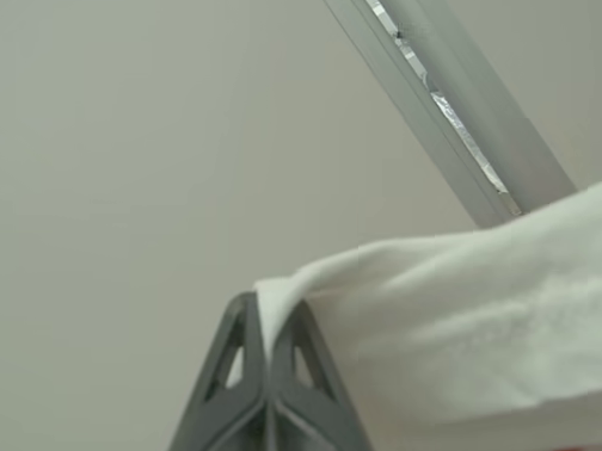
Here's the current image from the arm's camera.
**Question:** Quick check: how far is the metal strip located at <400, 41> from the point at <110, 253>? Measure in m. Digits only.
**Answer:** 0.261

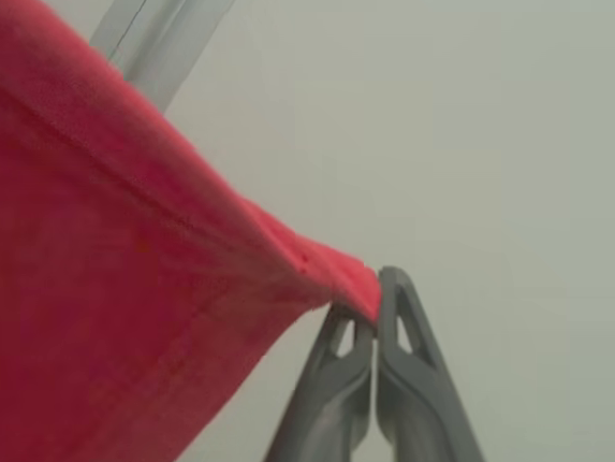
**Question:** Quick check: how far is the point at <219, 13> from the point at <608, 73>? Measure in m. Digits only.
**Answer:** 0.287

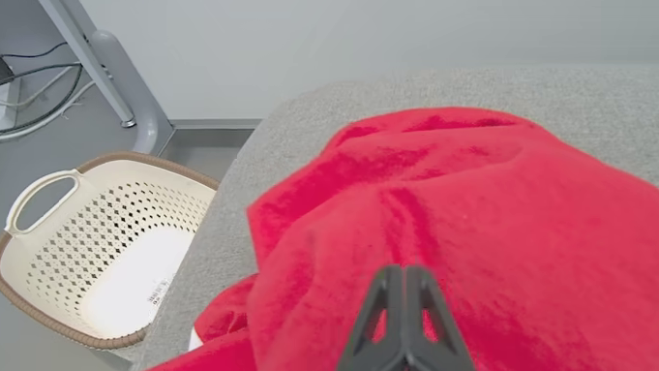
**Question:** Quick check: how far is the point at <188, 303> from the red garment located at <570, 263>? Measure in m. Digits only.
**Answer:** 0.174

